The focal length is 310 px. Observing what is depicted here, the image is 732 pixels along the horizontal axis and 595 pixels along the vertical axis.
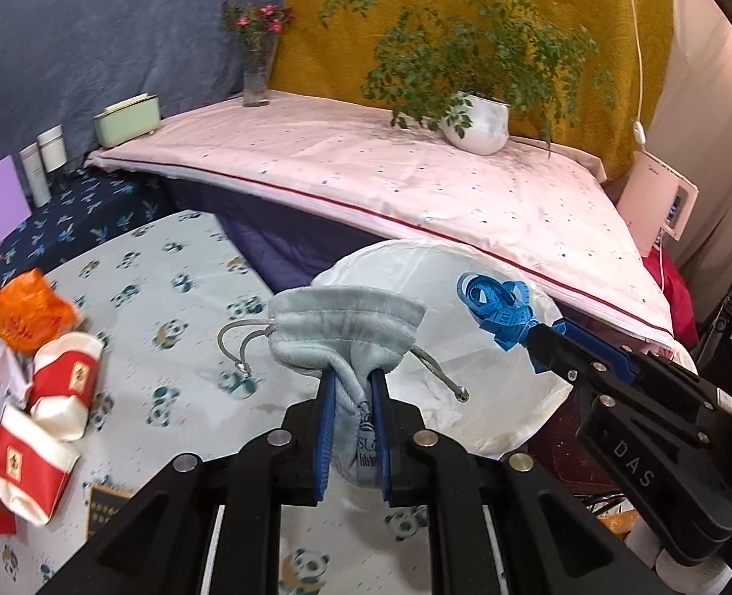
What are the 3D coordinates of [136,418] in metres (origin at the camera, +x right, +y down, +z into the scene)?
(-0.177, 0.095, 0.180)

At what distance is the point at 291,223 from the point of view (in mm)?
621

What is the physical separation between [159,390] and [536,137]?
1.028 metres

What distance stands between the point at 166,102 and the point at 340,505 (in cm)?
118.3

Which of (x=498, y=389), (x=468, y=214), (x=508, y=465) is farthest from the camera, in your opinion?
(x=468, y=214)

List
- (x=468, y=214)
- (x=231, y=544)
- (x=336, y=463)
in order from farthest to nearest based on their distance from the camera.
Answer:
(x=468, y=214)
(x=336, y=463)
(x=231, y=544)

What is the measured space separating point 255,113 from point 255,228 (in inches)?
15.77

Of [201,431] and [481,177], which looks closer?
[201,431]

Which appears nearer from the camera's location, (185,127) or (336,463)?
(336,463)

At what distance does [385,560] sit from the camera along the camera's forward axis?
0.140m

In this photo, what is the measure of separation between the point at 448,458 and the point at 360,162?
496mm

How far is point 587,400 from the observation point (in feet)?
0.302

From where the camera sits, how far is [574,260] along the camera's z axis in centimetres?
34.4

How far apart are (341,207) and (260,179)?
0.446 ft

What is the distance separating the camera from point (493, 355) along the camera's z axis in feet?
1.230

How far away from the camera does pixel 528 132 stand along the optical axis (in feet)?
2.438

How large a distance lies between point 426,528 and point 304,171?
0.430 metres

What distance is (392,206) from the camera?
37.1cm

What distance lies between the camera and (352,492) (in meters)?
0.172

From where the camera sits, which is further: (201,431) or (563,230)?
(563,230)

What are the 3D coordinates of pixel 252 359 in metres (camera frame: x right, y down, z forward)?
(-0.091, 0.050, 0.237)

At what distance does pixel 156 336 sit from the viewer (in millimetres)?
237

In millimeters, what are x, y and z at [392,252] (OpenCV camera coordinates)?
(30, -51, 349)
